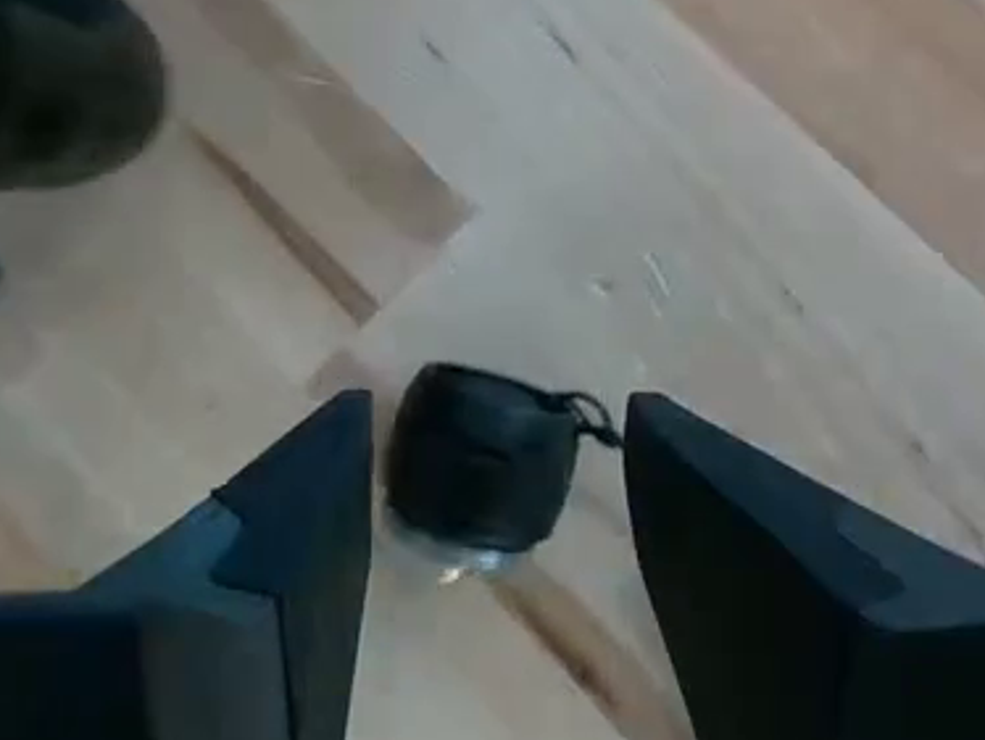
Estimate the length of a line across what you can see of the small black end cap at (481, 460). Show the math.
True size ≈ 3.0 cm
Edge pixels: (402, 398), (558, 521)
Size in the image = √((558 − 402)² + (521 − 398)²) = 199 px
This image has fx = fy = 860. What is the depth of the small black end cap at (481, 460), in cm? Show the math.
Depth = focal length × true size / size in the image = 860 × 3.0 / 199 = 13.0 cm
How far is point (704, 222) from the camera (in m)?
0.13
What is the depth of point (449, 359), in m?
0.14
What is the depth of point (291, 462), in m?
0.08
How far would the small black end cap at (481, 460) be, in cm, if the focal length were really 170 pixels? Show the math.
Depth = focal length × true size / size in the image = 170 × 3.0 / 199 = 2.6 cm
